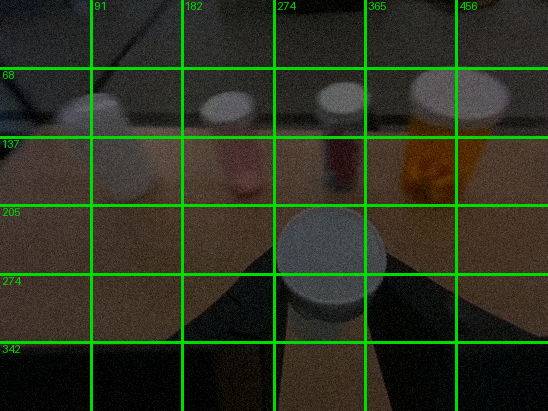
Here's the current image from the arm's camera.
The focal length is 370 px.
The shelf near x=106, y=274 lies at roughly 0.212 metres from the camera.
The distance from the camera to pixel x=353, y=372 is 0.164 metres.
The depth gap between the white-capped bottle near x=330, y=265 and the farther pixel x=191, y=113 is 1.738 metres.
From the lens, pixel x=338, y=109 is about 0.184 metres away.
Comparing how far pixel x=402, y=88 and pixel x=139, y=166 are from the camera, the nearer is pixel x=139, y=166.
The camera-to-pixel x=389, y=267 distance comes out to 0.087 metres.
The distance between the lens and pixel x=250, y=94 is 1.879 metres.
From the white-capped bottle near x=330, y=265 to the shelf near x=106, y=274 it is 0.166 metres.
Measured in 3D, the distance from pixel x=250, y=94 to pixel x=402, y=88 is 0.750 metres.
